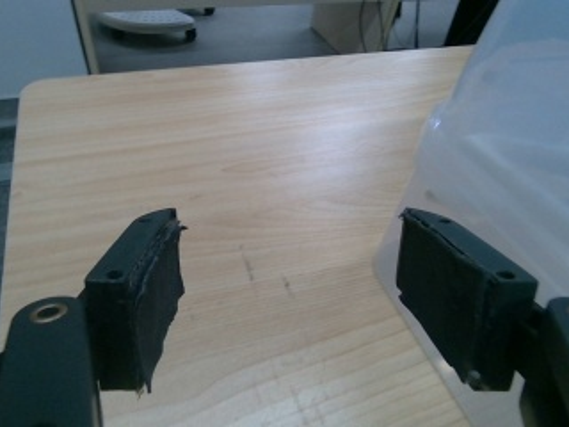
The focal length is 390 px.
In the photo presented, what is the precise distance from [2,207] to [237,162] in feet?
3.060

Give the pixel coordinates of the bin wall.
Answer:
(530, 152)

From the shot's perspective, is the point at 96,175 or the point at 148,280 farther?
the point at 96,175

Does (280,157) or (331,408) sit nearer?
(331,408)

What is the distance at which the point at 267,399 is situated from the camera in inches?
8.05

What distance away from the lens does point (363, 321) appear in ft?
0.808

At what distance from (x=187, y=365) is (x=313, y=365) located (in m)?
0.071

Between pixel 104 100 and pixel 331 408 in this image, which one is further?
pixel 104 100

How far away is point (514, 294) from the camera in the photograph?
0.073 metres

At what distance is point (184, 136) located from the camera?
342mm

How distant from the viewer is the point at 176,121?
35.5cm

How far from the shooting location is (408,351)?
0.778 feet

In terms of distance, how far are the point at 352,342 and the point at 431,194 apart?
0.098 metres

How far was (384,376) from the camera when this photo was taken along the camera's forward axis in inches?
8.85

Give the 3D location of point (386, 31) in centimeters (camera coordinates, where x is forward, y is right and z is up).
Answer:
(159.6, 40.8, 73.7)

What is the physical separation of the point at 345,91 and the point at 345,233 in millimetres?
212

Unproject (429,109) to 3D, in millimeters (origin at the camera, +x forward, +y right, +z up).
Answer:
(444, 159, 116)

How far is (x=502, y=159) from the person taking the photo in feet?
0.577
